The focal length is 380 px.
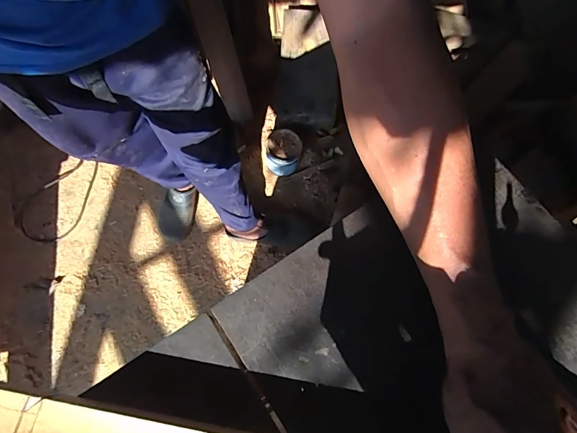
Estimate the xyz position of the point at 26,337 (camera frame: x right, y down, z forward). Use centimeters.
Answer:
(-74.5, 34.4, 106.9)

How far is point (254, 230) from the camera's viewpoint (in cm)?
112.8

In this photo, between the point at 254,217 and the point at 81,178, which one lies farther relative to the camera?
the point at 81,178

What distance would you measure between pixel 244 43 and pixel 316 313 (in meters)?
1.282

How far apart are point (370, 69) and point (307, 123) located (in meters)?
0.986

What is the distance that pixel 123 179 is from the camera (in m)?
1.246

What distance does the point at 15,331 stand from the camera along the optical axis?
42.21 inches

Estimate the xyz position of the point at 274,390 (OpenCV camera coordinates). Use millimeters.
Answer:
(-10, 132, 286)

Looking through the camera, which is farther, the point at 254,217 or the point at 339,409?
the point at 254,217

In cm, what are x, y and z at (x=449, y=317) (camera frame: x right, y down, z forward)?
(11.2, 7.1, 26.3)

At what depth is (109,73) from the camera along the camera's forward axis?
0.589m

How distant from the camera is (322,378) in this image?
287mm

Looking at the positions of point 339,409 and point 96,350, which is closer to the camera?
point 339,409

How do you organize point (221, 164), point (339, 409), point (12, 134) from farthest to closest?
point (12, 134), point (221, 164), point (339, 409)

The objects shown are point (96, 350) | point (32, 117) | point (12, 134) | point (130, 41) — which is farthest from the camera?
point (12, 134)

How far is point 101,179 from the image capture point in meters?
1.243

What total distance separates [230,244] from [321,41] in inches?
28.70

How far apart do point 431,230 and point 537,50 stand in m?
1.409

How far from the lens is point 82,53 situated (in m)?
0.544

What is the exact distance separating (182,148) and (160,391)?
59.2cm

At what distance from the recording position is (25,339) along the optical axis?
1.065m

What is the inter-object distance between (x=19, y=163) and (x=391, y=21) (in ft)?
4.372

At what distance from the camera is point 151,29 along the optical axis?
1.936 ft
